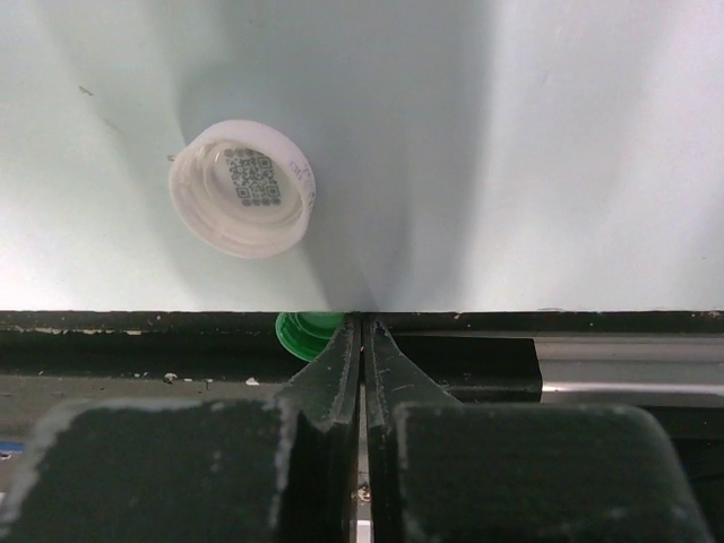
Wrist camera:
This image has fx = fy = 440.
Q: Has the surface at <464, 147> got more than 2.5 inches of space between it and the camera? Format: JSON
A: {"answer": true}
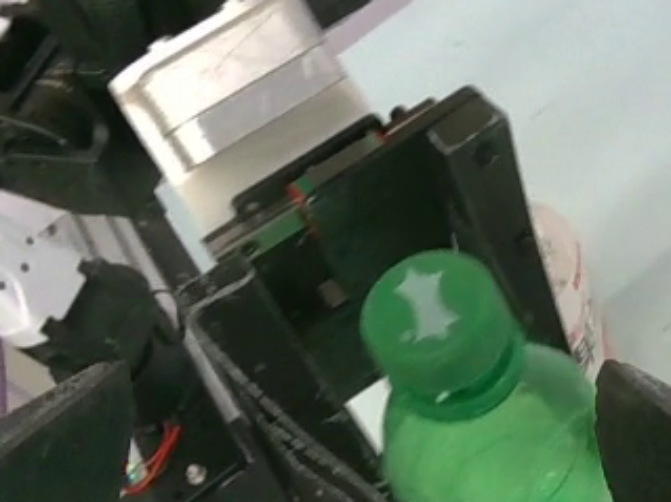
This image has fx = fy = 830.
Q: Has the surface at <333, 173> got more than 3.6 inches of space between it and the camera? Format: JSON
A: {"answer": true}
